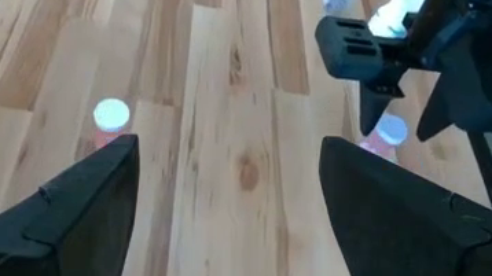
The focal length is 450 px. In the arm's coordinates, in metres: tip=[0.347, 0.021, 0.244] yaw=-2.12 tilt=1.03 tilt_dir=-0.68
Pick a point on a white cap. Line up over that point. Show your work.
White cap: at (110, 110)
Going straight down, the gripper lands: below the picture
Error right in the picture ≈ -0.038 m
Error up in the picture ≈ 0.137 m
Picture right, in the arm's axes = (cos(yaw), sin(yaw)) = (cos(-2.12), sin(-2.12)) = (-0.522, -0.853)
Picture up, in the arm's axes = (-sin(yaw), cos(yaw)) = (0.853, -0.522)
Move = error right · picture right + error up · picture up = -0.038 · (-0.522, -0.853) + 0.137 · (0.853, -0.522) = (0.137, -0.039) m
New position = tip + move = (0.347, 0.021) + (0.137, -0.039) = (0.484, -0.018) m
Distance to move = √(0.137² + (-0.039)²) = 0.142 m
Already lined up (within 0.02 m)? 0.142 ≥ 0.02, so no
